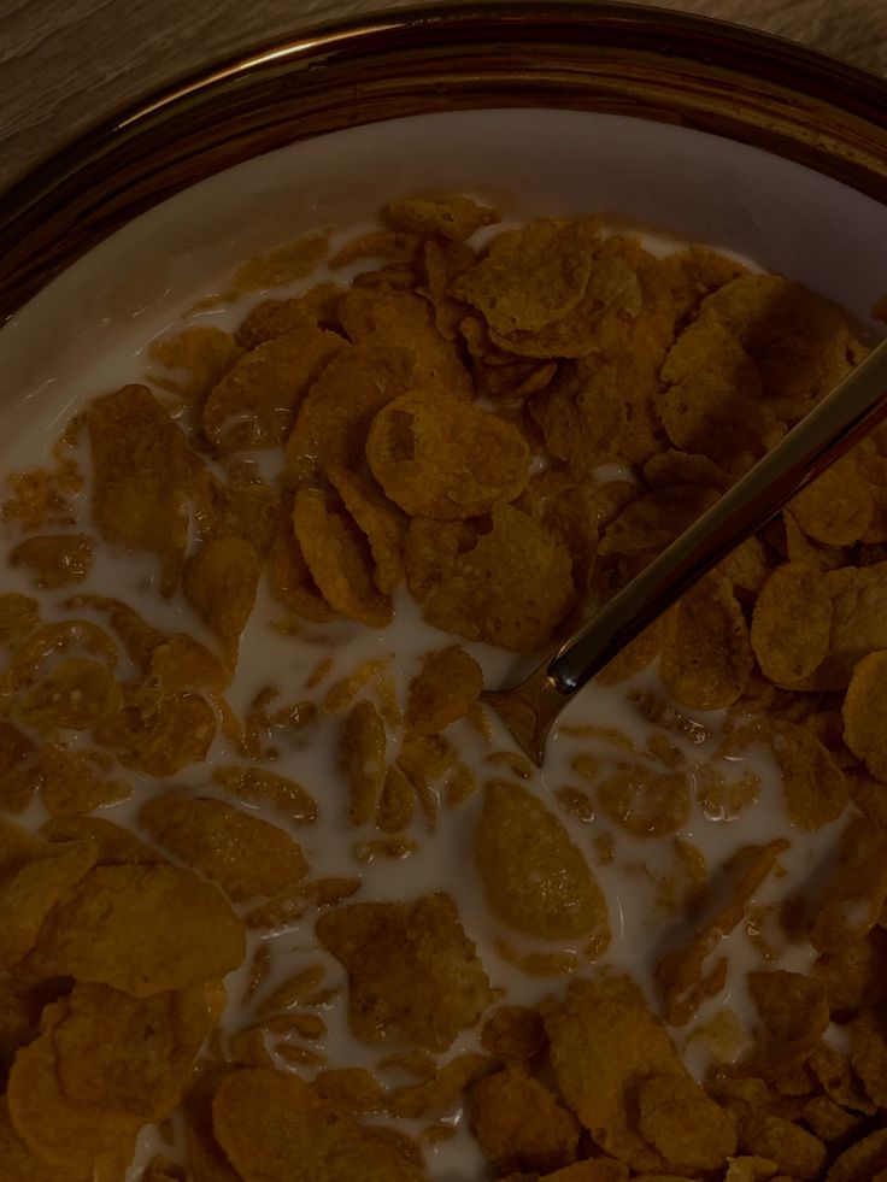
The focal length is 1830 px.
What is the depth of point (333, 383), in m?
0.270
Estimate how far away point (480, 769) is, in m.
0.271
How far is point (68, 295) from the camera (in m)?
0.267
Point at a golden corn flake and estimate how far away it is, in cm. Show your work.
Location: (141, 931)
Opposite edges: (40, 934), (242, 927)
Apparent size = √((242 - 40)² + (934 - 927)²) = 202 px
Actual size ≈ 2.8 cm
Distance from the camera = focal length × actual size / apparent size = 1830 × 2.8 / 202 = 25.4 cm
